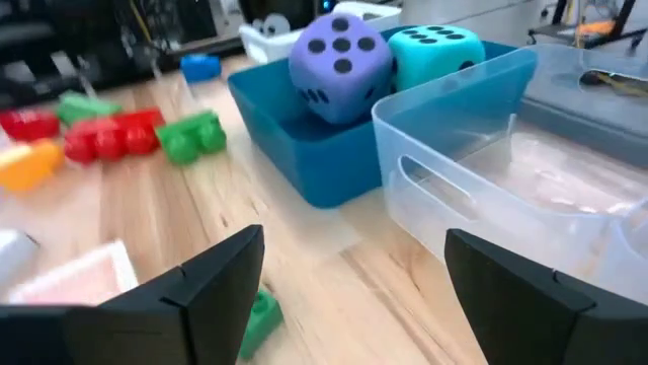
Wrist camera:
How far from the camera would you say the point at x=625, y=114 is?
0.258 m.
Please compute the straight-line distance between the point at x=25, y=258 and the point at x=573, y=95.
0.465 m.
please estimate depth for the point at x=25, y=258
0.255 m.
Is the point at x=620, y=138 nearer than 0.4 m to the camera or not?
Yes.
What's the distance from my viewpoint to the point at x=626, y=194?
0.246 m.
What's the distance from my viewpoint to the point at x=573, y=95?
0.284 m.
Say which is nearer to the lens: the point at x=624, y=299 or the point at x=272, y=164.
The point at x=624, y=299.
